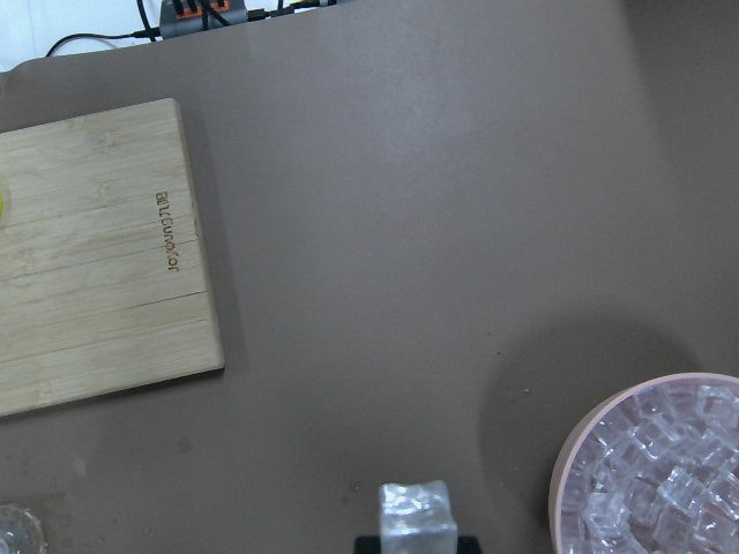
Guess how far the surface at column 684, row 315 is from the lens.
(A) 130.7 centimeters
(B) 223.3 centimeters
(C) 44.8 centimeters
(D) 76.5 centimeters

(C) 44.8 centimeters

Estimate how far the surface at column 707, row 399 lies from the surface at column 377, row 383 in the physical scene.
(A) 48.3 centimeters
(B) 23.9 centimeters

(B) 23.9 centimeters

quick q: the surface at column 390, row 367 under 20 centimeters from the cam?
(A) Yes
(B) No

(B) No

